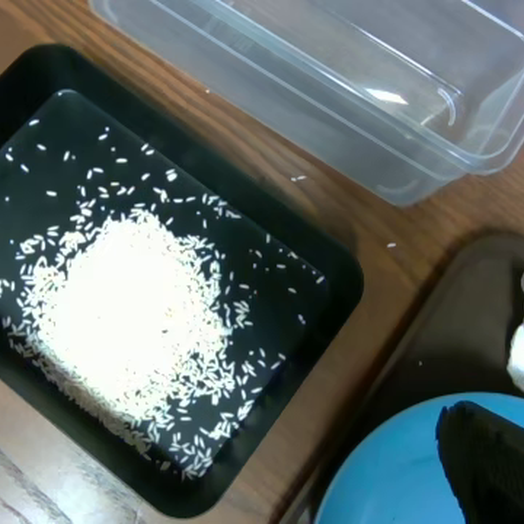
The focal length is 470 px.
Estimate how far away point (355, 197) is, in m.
0.344
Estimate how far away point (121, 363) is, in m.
0.308
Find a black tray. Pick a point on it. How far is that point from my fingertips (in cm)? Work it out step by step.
Where the fingertips would meet: pixel (208, 430), depth ≈ 9.5 cm
Black tray: pixel (53, 89), depth ≈ 34.2 cm
Forward = object depth - fingertip depth = 34.2 - 9.5 = 24.7 cm
Right of the fingertips ≈ -11.6 cm
Down from the fingertips ≈ -16.0 cm
Straight-line distance = sqrt(forward^2 + right^2 + down^2) = sqrt(24.7^2 + (-11.6)^2 + (-16.0)^2) = 31.6 cm
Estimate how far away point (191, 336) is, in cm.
31.4
